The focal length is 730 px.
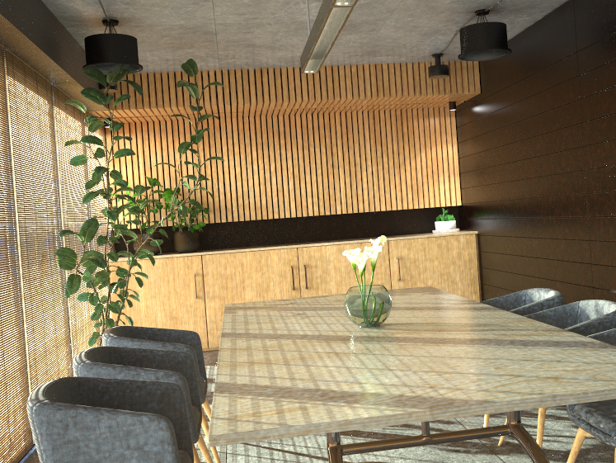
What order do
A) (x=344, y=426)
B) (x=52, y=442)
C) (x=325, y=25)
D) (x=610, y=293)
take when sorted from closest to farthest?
(x=344, y=426)
(x=52, y=442)
(x=325, y=25)
(x=610, y=293)

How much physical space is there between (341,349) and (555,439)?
6.68 ft

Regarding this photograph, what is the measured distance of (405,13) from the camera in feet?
22.7

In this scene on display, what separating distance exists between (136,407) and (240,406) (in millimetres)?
1139

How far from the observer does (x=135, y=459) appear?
3131 mm

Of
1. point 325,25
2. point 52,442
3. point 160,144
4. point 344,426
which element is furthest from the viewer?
point 160,144

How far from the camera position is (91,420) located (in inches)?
123

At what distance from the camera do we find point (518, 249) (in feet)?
27.7

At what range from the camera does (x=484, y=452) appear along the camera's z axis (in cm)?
475

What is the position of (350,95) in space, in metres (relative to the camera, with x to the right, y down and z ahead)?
(0.54, -1.71, 9.14)

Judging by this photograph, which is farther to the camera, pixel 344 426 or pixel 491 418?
pixel 491 418

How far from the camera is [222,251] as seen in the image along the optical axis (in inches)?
375

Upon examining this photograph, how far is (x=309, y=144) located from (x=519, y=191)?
318 cm

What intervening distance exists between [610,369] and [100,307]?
5.53m

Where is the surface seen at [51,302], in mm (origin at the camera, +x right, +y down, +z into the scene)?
(-2250, 622, 6591)

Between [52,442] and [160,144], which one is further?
[160,144]

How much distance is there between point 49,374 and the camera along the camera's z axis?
6.34m

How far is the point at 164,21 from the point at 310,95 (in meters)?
2.71

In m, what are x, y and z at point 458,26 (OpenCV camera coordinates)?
(1.58, -2.14, 7.53)

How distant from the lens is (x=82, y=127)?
852 cm

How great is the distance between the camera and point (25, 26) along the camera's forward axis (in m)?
5.42

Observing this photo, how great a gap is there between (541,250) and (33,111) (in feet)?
17.1

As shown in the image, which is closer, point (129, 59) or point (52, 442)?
point (52, 442)
